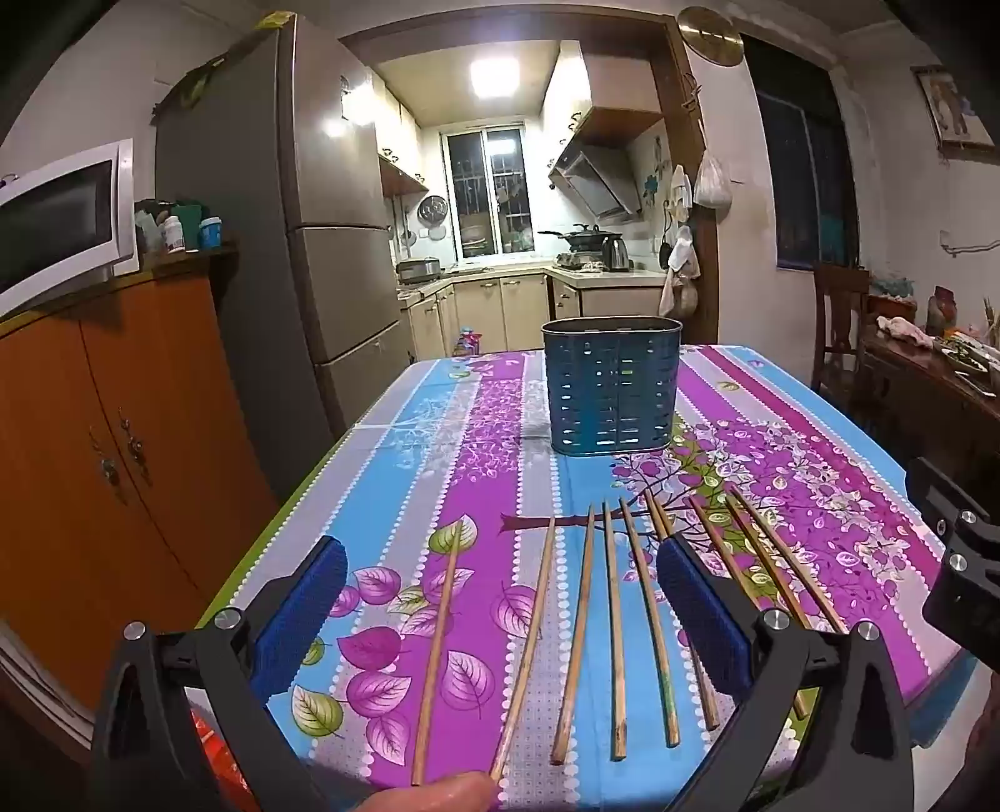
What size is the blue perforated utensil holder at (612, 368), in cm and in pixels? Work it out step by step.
Real span ≈ 15.8 cm
Opposite edges: (611, 316), (622, 451)
Span in pixels = √((622 − 611)² + (451 − 316)²) = 135 px
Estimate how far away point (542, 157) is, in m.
2.971
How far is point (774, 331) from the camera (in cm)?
144.9
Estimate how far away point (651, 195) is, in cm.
179.7
